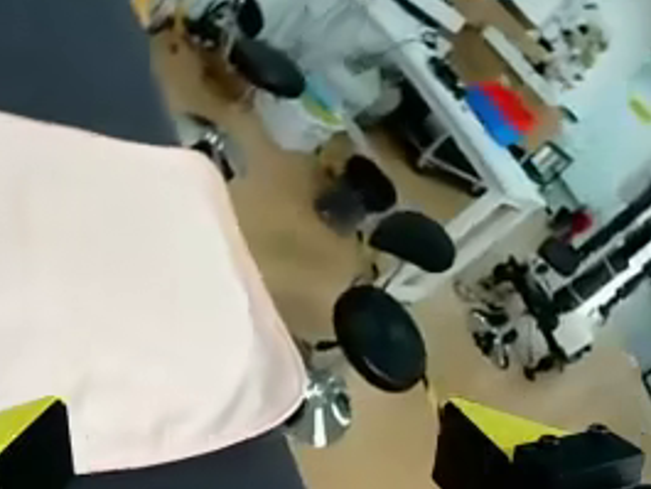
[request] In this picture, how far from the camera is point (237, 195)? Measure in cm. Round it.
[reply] 189 cm
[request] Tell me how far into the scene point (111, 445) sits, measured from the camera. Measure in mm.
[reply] 315 mm
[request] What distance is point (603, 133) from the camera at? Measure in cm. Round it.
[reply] 468 cm
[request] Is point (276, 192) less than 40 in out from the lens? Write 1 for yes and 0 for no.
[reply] 0
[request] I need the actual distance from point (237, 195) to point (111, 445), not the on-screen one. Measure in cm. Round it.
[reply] 162 cm
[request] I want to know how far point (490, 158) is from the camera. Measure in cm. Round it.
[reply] 173 cm
